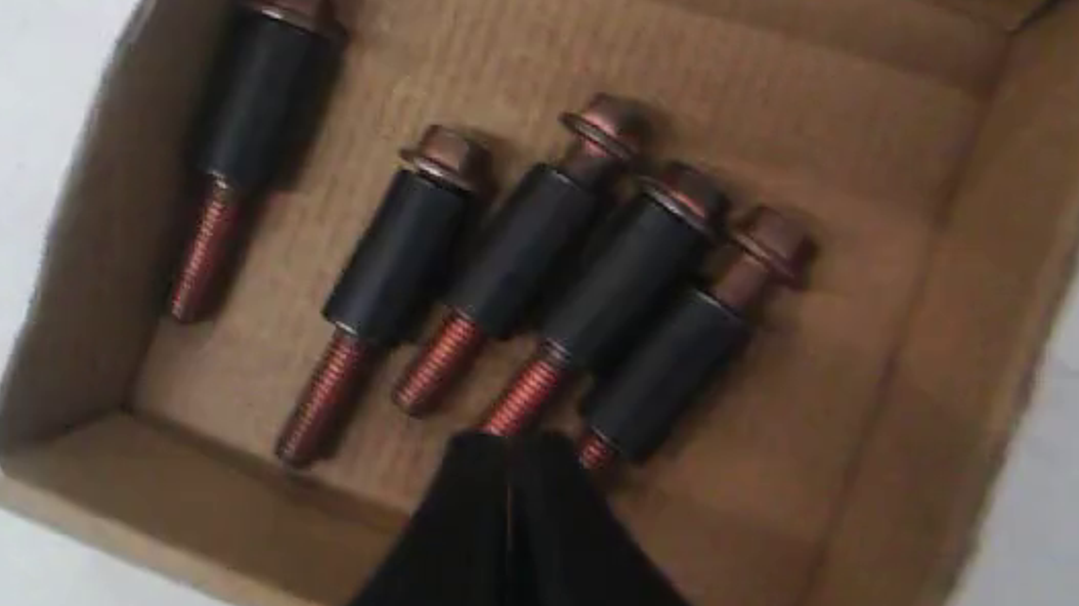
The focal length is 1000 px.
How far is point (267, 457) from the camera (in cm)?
21.4
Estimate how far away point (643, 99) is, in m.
0.211
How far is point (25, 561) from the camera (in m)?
0.219
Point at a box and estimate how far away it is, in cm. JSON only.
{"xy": [887, 27], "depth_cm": 20.4}
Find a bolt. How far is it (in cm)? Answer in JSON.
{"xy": [551, 209], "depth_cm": 19.7}
